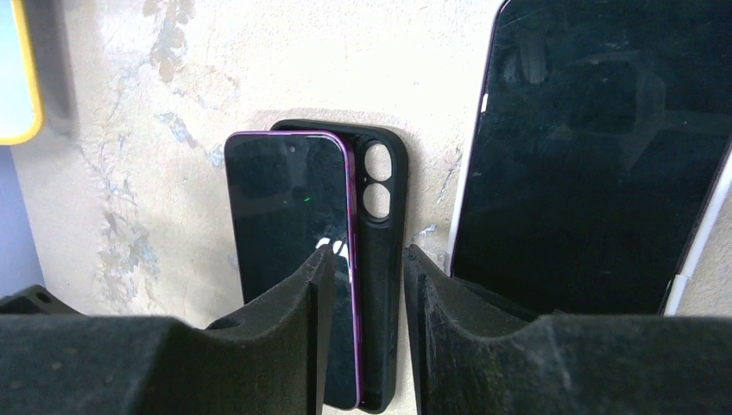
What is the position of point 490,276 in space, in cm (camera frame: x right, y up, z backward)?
(4.5, -2.4, -14.4)

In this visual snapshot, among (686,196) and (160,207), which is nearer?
(686,196)

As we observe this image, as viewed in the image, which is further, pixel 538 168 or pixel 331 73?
pixel 331 73

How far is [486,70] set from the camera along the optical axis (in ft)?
0.41

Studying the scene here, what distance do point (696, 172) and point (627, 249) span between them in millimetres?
29

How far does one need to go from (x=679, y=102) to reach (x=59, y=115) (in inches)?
16.14

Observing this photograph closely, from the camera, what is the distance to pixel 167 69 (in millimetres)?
225

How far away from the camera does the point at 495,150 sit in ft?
0.43

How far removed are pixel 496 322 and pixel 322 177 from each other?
109mm

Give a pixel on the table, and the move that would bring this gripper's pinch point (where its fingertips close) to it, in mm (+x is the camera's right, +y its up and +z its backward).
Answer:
[259,69], offset (-56, 88, -39)

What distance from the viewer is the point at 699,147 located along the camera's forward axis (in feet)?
0.34

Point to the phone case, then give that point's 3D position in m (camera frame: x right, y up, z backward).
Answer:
(380, 259), at (0.003, -0.021, -0.173)

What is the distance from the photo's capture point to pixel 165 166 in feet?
0.83

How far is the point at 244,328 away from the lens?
69mm

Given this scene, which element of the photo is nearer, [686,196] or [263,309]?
[263,309]

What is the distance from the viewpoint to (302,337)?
0.264 feet

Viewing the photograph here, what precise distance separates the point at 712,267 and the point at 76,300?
0.53 m

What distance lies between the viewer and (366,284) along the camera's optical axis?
0.589 ft

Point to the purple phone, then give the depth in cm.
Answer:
[289, 242], 18.6 cm

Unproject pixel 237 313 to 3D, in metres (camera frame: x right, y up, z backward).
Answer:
(-0.030, -0.022, -0.082)
